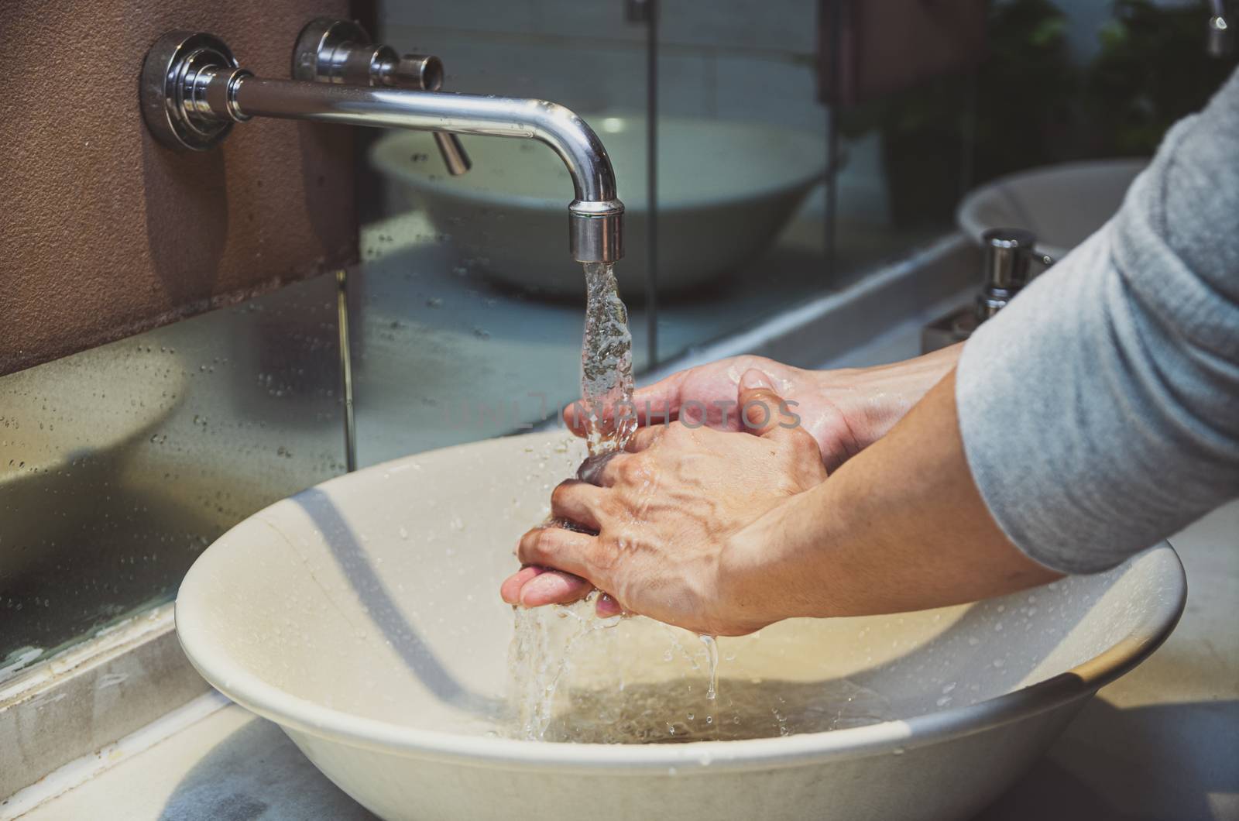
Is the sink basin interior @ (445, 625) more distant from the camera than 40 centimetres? yes
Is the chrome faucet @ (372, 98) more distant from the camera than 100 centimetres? no
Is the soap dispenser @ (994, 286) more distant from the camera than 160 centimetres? no
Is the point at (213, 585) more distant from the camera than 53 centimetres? yes
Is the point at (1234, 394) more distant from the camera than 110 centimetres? no
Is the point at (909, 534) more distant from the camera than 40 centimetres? yes
